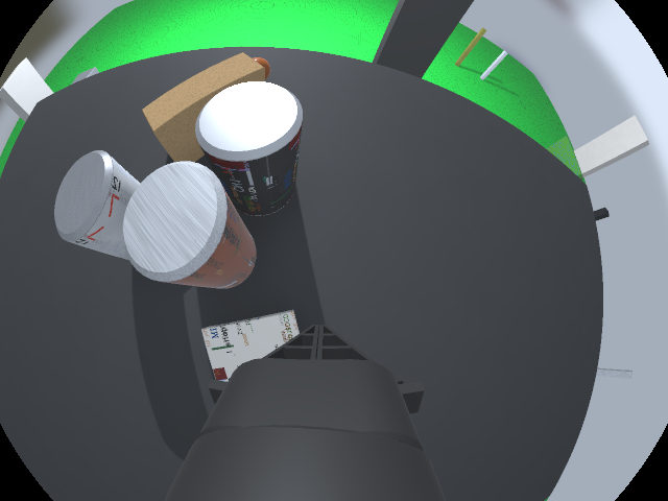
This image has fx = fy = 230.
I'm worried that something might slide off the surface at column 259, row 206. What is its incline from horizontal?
90°

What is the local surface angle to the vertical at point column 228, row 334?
90°

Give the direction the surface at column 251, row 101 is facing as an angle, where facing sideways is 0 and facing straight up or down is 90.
90°

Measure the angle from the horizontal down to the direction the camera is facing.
75°

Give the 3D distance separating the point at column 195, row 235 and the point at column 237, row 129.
0.072 metres

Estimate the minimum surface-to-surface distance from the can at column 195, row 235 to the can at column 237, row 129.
0.012 metres

